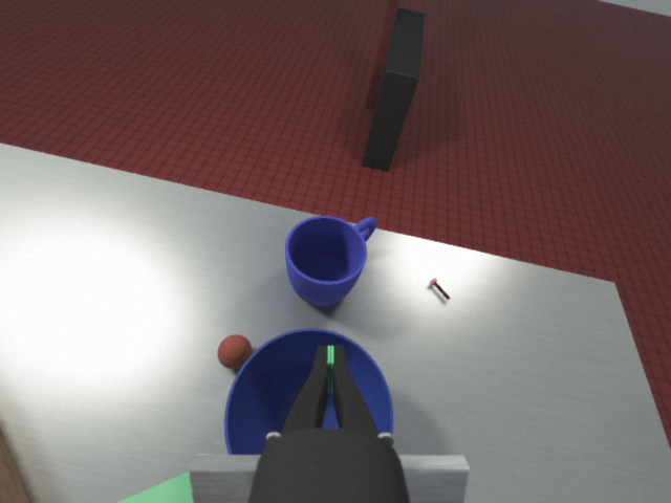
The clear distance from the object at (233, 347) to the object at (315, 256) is 2.5 inches.
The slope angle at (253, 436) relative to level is 54°.
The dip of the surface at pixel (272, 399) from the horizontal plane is 44°.
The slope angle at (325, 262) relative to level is 0°.
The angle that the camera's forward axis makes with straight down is 34°.
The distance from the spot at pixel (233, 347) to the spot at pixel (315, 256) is 5.2 inches.
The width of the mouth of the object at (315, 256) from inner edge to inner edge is 2.8 inches.
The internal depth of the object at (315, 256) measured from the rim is 2.2 inches.
